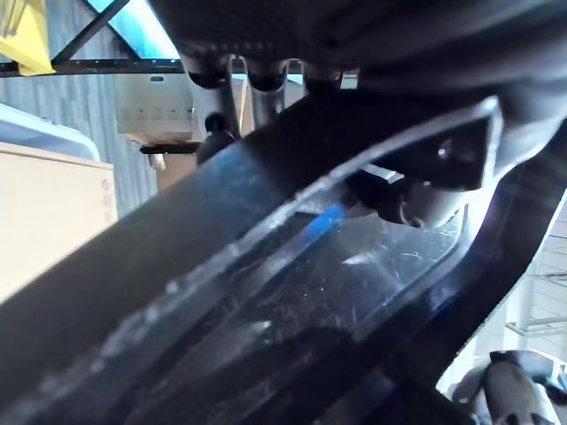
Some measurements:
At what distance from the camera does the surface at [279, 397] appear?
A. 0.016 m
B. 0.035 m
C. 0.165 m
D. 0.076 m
C
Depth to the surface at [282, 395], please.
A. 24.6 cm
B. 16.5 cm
B
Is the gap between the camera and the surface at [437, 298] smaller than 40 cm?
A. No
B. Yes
B
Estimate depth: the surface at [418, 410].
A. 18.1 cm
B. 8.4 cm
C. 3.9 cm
A
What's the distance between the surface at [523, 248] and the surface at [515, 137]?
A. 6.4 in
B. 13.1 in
A
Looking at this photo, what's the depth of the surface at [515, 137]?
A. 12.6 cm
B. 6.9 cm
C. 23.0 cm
B
